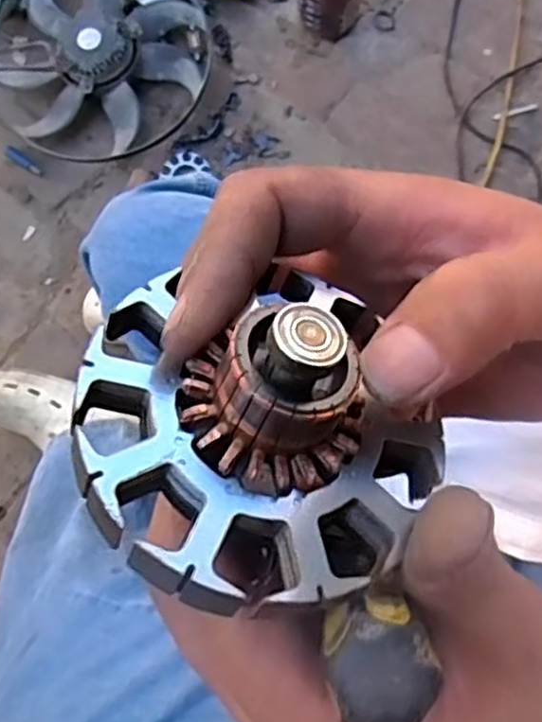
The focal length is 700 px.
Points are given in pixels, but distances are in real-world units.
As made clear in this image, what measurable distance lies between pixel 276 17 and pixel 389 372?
107.6 cm

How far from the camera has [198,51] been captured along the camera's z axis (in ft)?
3.431

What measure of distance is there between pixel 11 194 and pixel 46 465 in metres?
0.426

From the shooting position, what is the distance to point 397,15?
1051 mm

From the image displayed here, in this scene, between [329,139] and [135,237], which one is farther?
[329,139]

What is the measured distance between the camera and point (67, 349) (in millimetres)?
1001

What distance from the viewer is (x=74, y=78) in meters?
1.007

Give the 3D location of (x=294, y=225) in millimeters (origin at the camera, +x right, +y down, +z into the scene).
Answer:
(6, -33, 166)

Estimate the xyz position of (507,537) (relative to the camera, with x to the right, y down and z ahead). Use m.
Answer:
(0.136, 0.099, 0.416)

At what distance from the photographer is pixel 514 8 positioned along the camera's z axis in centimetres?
104.7

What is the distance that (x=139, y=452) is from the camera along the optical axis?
0.140 metres

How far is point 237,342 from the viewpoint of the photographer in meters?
0.138

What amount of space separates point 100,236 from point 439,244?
38.5 cm

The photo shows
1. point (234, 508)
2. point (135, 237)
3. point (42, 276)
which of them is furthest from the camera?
point (42, 276)

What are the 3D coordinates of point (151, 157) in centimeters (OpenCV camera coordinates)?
(-18.1, -31.1, 104.6)

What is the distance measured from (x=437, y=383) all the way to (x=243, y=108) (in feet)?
3.259

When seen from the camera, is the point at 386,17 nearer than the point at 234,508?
No

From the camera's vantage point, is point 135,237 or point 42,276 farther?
point 42,276

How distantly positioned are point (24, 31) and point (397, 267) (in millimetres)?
1121

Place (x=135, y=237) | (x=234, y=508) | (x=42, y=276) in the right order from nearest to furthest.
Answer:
(x=234, y=508), (x=135, y=237), (x=42, y=276)

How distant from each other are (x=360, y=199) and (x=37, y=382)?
0.787m

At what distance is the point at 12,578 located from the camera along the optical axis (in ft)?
2.263

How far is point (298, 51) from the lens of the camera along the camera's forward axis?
1.057 metres
